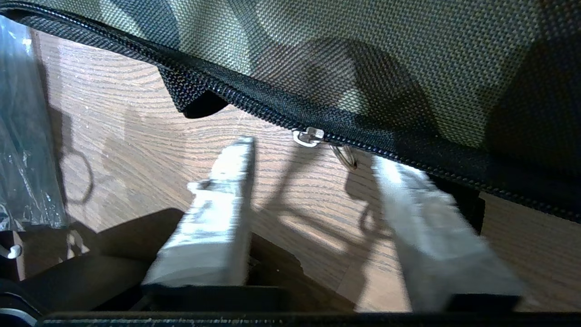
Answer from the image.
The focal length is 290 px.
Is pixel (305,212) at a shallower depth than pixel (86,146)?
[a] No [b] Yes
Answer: b
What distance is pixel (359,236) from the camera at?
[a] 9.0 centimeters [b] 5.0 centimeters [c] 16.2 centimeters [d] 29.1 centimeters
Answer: d
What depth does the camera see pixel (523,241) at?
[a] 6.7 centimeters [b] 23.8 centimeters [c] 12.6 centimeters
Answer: b
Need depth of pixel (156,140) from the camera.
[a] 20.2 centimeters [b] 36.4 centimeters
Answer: b
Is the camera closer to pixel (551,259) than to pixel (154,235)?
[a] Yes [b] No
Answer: a
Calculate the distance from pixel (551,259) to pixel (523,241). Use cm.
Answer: 2.3 centimeters
